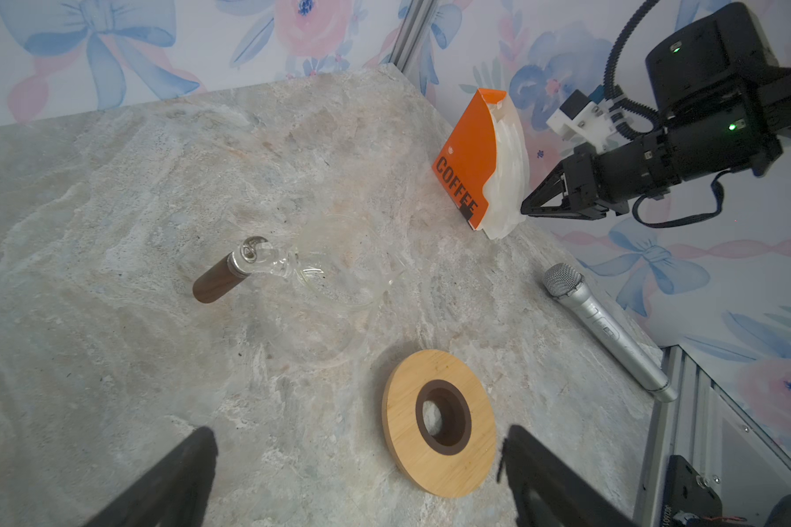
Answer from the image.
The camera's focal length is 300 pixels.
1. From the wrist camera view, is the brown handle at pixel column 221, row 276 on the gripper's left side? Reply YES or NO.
YES
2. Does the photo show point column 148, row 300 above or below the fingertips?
above
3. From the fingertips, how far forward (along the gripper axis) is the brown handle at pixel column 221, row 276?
about 13.4 cm
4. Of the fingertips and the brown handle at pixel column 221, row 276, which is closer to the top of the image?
the brown handle at pixel column 221, row 276
